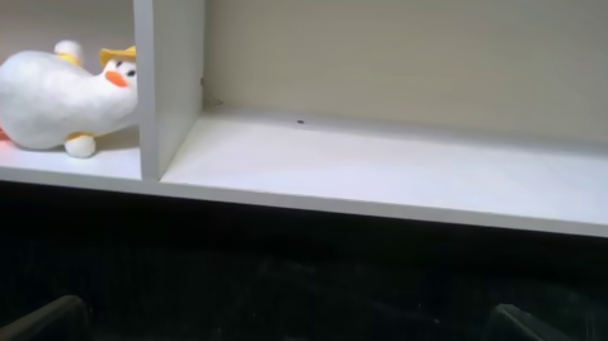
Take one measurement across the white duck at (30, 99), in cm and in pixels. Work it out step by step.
True size: about 7.1 cm
Edges: (26, 147), (35, 52)
Apparent size = sqrt((35 - 26)^2 + (147 - 52)^2) = 95 px
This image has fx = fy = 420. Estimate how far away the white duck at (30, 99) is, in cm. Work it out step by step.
Distance from the camera = focal length * true size / apparent size = 420 * 7.1 / 95 = 31.4 cm
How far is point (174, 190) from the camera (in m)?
0.306
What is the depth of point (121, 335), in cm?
29.6
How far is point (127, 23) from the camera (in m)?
0.400
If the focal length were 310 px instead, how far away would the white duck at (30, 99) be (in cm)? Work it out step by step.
Distance from the camera = focal length * true size / apparent size = 310 * 7.1 / 95 = 23.2 cm
